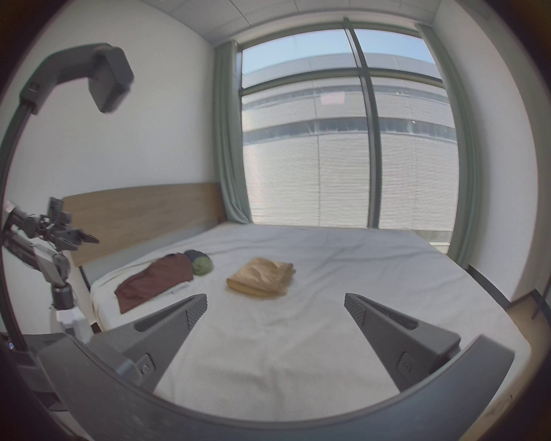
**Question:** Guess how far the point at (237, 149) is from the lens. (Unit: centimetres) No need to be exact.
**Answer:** Looks like 146 centimetres.

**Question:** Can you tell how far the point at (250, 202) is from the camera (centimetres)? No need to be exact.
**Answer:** Close to 167 centimetres.

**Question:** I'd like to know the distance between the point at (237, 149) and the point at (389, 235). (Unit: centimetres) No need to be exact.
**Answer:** They're about 164 centimetres apart.

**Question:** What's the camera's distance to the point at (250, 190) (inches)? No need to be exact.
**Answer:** The point at (250, 190) sits about 65 inches away.

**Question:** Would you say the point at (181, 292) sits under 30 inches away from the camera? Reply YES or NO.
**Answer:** YES

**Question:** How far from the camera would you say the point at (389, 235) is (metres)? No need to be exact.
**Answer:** Roughly 1.02 metres from the viewpoint.

